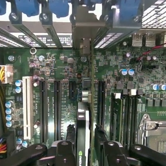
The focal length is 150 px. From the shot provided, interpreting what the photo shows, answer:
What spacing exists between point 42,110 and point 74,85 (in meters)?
0.058

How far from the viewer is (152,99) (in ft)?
0.723

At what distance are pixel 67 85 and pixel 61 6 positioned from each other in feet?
0.436

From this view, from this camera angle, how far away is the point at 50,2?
0.283 ft

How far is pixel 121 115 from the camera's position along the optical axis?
7.41 inches

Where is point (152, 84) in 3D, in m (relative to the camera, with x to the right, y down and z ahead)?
(0.099, 0.003, 0.218)

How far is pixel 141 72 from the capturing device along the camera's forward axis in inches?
8.55

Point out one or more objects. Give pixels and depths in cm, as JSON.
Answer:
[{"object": "metal CPU socket", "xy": [162, 135], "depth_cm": 22.4}, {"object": "green motherboard", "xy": [58, 64], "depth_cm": 21.0}, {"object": "pale metal bracket", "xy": [83, 39], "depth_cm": 14.1}, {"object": "memory sticks", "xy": [117, 117], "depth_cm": 20.7}, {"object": "gpu", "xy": [85, 125], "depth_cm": 13.8}]

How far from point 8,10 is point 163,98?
0.220 meters

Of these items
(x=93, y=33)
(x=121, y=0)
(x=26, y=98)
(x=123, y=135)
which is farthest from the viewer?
(x=123, y=135)

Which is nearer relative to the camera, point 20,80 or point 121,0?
point 121,0

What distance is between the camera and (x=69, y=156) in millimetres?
86

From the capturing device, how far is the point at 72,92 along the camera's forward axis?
0.694 feet

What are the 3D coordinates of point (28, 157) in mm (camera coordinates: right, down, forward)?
(-32, 43, 85)

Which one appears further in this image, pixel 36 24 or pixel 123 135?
pixel 123 135

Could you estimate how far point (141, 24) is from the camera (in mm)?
105

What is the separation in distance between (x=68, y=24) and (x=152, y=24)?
0.343 ft

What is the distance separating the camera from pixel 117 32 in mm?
116
